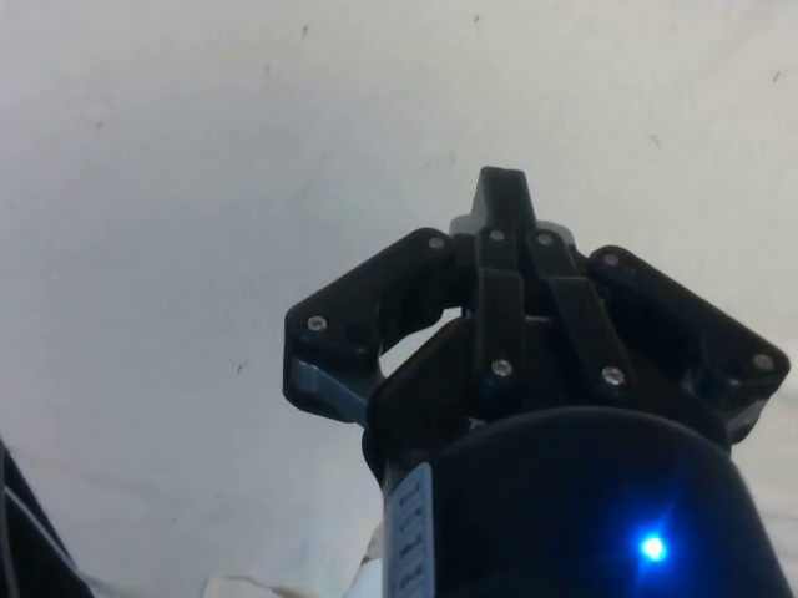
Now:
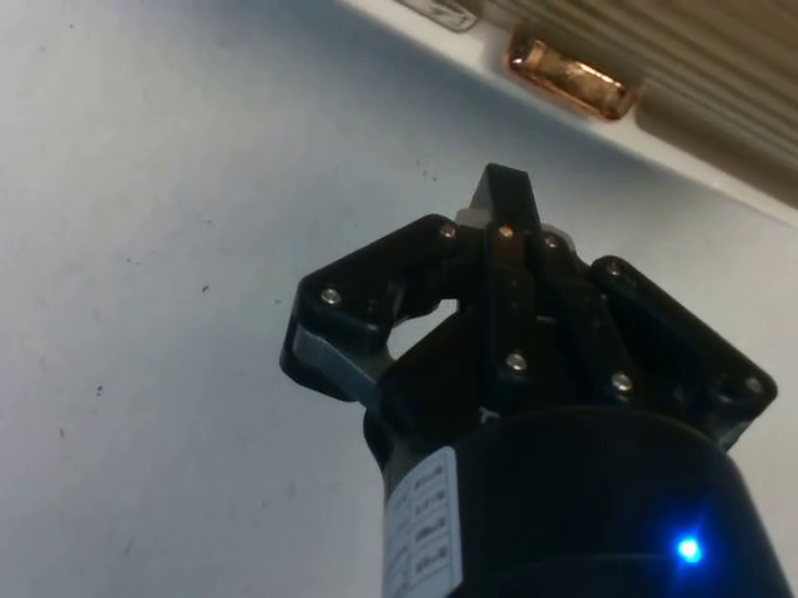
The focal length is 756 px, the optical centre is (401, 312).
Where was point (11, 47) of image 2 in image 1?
out of view
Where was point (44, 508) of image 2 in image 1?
[244, 140]
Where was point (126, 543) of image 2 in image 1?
[308, 182]
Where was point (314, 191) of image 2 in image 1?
out of view
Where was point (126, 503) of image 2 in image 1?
[312, 146]
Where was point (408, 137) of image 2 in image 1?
out of view
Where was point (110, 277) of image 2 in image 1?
out of view
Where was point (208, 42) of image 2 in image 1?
out of view
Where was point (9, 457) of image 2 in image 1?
[220, 87]
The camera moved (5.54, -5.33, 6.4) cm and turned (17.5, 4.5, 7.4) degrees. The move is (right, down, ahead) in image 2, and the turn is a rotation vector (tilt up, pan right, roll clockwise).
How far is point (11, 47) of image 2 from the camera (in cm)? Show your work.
Match in image 1: out of view, so can't triangulate
Depth by eye ~ 34.1 cm
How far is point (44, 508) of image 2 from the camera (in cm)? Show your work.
Match in image 1: (244, 140)
Lens distortion: small
With the camera's turn undone = (244, 140) rotated by (-17.5, -4.5, -7.4) degrees = (178, 398)
Shift in x = 178 - 44 = 134 px
Pixels from centre = 178 - 401 = -223 px
Depth = (focal length * move right - pixels from centre * move ahead) / shift = (756 * 5.54 - (-223) * 6.4) / 134 = (4188.24 - (-1427.2)) / 134 = 5615.44 / 134 = 41.9 cm
